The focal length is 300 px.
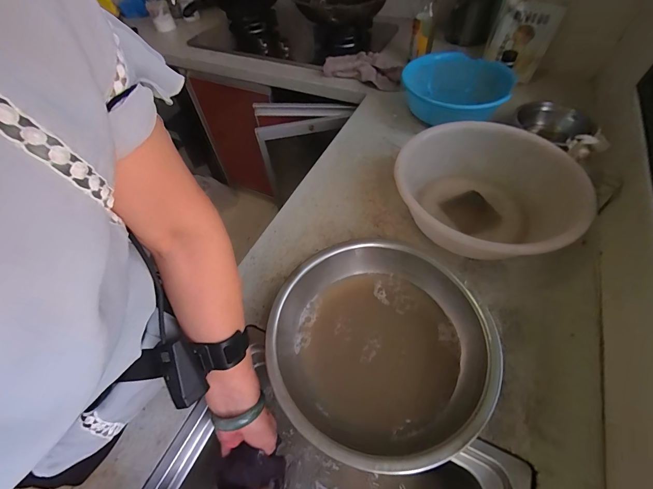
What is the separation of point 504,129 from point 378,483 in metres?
0.675

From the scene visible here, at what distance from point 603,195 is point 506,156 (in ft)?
0.610

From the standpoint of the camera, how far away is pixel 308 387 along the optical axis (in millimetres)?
412

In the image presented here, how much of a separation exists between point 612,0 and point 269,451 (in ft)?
4.052

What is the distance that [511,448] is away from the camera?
379 mm

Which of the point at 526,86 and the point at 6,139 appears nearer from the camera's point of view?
the point at 6,139

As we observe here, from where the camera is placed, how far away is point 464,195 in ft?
1.994

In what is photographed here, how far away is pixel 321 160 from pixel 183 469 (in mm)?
622

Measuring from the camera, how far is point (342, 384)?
1.355 feet

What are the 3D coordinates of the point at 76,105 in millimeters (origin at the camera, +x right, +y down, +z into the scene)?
(-124, -69, 148)

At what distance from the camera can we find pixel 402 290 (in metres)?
0.485

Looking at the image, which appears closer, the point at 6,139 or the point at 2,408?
the point at 6,139

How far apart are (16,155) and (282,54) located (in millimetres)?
1109

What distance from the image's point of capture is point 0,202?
13.4cm

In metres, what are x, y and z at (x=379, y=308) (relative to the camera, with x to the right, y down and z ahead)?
(0.084, 0.102, 0.472)

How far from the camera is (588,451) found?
374 mm

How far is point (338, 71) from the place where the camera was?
3.097 ft

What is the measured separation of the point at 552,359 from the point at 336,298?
329 mm

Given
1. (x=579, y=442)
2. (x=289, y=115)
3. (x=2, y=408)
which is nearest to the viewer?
(x=2, y=408)

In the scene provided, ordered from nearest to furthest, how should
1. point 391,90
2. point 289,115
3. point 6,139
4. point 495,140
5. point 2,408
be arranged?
point 6,139
point 2,408
point 495,140
point 391,90
point 289,115

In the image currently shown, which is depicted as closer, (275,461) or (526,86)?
(275,461)

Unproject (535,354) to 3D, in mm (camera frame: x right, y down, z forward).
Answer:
(311, 163, 445)

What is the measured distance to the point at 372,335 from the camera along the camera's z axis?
446 mm
